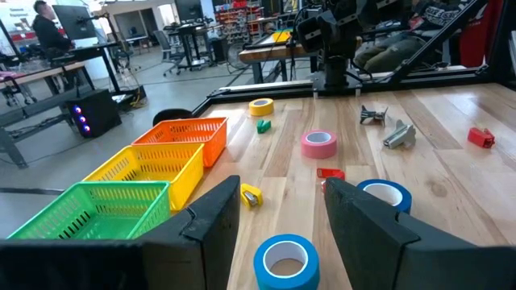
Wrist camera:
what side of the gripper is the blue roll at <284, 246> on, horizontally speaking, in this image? right
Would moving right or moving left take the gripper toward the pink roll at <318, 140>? right
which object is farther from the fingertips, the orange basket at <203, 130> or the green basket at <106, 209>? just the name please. orange basket
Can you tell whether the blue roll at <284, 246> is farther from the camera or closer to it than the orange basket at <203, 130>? closer
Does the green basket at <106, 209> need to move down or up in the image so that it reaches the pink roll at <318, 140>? up
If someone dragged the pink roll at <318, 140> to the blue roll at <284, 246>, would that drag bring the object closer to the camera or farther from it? closer
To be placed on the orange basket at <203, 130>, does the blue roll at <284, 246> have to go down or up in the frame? up
